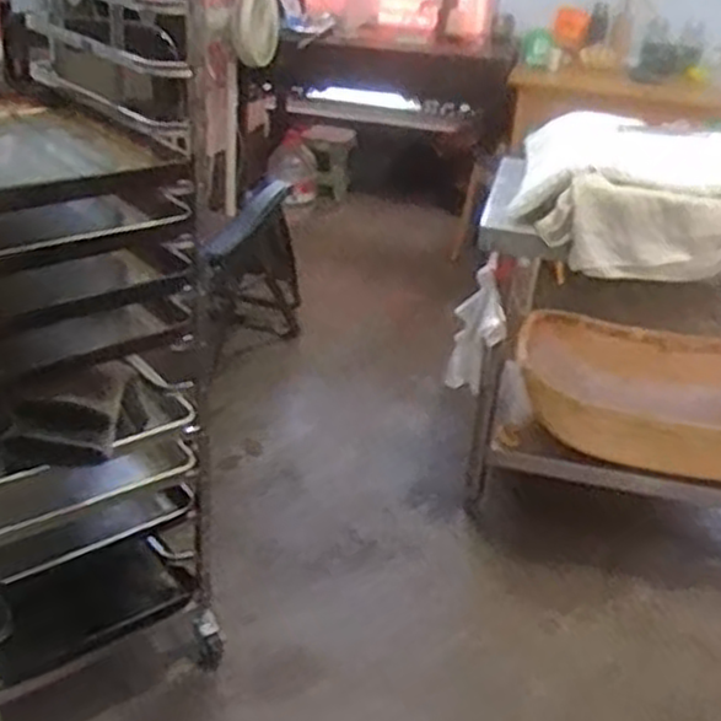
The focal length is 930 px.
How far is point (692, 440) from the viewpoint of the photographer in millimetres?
2545

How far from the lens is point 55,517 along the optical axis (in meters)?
1.63

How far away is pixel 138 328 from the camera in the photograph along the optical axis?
5.298 feet

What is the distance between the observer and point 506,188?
2.38 metres

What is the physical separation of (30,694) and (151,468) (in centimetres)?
52.2

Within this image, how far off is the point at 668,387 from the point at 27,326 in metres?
1.69

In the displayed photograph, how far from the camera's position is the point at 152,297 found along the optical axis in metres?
1.61

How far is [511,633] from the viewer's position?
2.17 m

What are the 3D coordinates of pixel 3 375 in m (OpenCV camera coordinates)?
(-0.599, 0.024, 1.554)

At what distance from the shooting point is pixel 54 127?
1857mm

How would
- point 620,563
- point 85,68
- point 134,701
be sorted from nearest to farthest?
point 85,68 < point 134,701 < point 620,563

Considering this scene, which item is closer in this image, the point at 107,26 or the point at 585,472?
the point at 107,26

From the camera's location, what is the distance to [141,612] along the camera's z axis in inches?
76.31

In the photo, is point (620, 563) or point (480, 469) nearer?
point (620, 563)

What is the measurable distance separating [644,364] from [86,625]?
5.025 ft

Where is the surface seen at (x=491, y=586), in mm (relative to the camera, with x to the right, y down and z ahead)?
(320, 548, 2318)

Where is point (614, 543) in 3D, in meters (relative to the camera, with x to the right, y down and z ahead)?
(0.668, 0.477, 2.487)

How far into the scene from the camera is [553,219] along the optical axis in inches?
81.23

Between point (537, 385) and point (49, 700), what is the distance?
1.44 metres

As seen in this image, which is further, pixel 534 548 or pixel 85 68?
pixel 534 548

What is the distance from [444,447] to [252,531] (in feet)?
2.00

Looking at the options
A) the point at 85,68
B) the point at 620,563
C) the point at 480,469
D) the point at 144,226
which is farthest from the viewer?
the point at 480,469

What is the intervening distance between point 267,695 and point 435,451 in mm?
984
